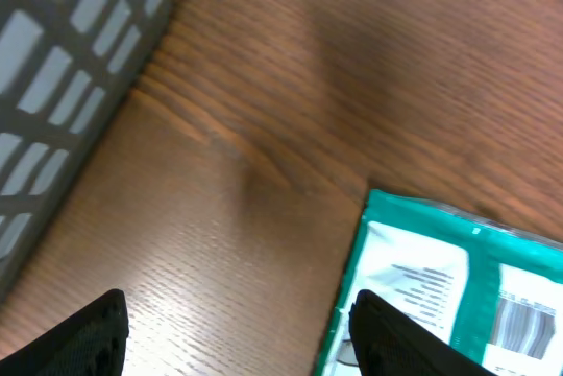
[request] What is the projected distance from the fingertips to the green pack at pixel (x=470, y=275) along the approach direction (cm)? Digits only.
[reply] 8.4
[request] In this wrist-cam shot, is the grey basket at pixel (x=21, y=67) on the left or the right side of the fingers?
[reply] left
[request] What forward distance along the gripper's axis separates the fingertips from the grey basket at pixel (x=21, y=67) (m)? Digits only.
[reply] 0.048
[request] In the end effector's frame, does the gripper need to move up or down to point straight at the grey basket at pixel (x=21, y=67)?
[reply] up
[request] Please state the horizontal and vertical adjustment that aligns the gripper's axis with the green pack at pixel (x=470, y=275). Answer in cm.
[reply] right 13.7, then down 6.0
